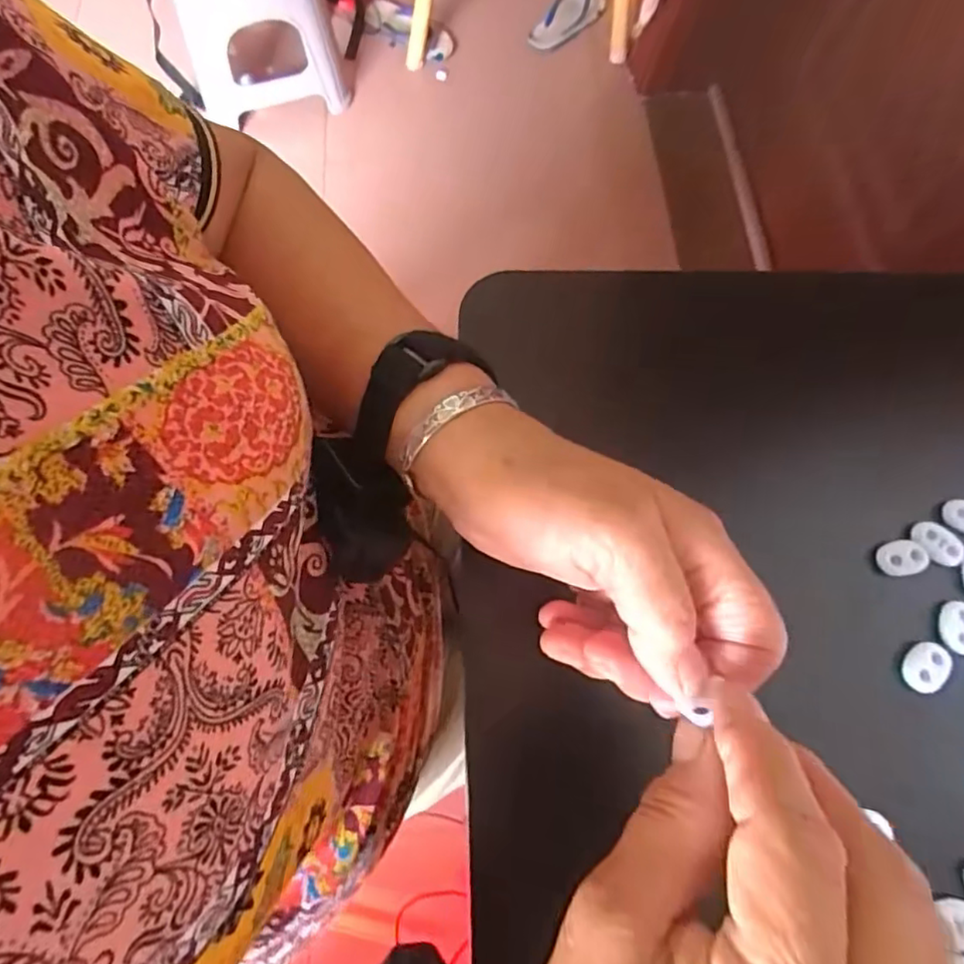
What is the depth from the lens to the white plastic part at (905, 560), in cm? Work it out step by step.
Opposite edges: (874, 558), (929, 558)
True size across the line of sight: about 2.6 cm
Apparent size = 929 - 874 = 55 px
Focal length: about 620 px
Depth = focal length * true size / apparent size = 620 * 2.6 / 55 = 29.3 cm
